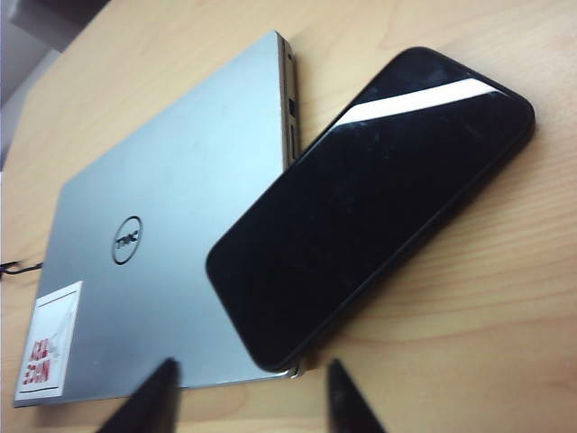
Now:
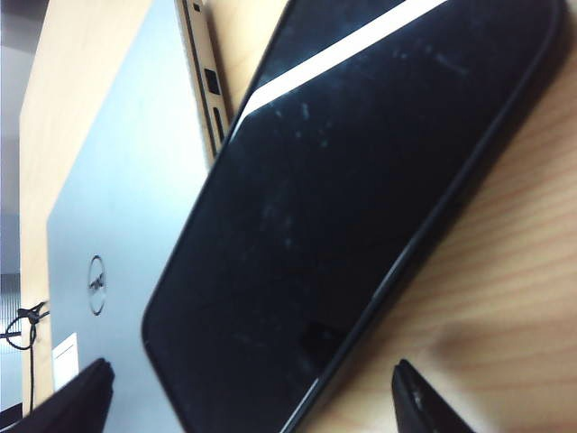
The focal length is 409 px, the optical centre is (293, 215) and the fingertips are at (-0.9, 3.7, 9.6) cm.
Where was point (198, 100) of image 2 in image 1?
[283, 116]
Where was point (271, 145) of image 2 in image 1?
[349, 153]
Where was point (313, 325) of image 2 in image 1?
[357, 259]
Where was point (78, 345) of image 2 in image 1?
[82, 292]
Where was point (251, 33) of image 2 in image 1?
[329, 85]
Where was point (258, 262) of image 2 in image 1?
[323, 220]
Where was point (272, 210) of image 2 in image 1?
[340, 190]
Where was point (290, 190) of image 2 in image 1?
[357, 181]
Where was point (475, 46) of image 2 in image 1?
[487, 124]
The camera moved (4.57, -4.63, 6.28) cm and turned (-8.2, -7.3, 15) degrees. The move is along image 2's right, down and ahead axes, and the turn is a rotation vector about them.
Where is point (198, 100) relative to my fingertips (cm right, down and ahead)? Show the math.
Same point in image 1: (283, 116)
Lens distortion: small
Corrected for the turn = (283, 116) rotated by (8.2, 7.3, -15) degrees = (301, 51)
Parallax in x = 301 − 198 = 103 px
Pixels from centre = 301 − 293 = 8 px
Depth = (focal length × move right − pixels from centre × move ahead) ÷ parallax = (409 × 4.57 − 8 × 6.28) ÷ 103 = (1869.13 − 50.24) ÷ 103 = 1818.89 ÷ 103 = 17.7 cm
Right of the camera = (x − centre x) × depth ÷ focal length = (198 − 293) × 17.7 ÷ 409 = -4.1 cm
Down from the camera = (y − centre y) × depth ÷ focal length = (100 − 215) × 17.7 ÷ 409 = -5.0 cm
From the fingertips = (right, down, depth) − fingertips = (-4.1, -5.0, 17.7) − (-0.9, 3.7, 9.6) = (-3.2, -8.7, 8.1) cm
Between the fingers? no
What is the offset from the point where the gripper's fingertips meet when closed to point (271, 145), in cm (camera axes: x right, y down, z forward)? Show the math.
Same point in image 1: (349, 153)
Lens distortion: small
Corrected for the turn = (349, 153) rotated by (8.2, 7.3, -15) degrees = (379, 69)
Parallax in x = 379 − 271 = 108 px
Pixels from centre = 379 − 293 = 86 px
Depth = (focal length × move right − pixels from centre × move ahead) ÷ parallax = (409 × 4.57 − 86 × 6.28) ÷ 108 = (1869.13 − 540.08) ÷ 108 = 1329.05 ÷ 108 = 12.3 cm
Right of the camera = (x − centre x) × depth ÷ focal length = (271 − 293) × 12.3 ÷ 409 = -0.7 cm
Down from the camera = (y − centre y) × depth ÷ focal length = (145 − 215) × 12.3 ÷ 409 = -2.1 cm
From the fingertips = (right, down, depth) − fingertips = (-0.7, -2.1, 12.3) − (-0.9, 3.7, 9.6) = (0.2, -5.8, 2.7) cm
Between the fingers? no
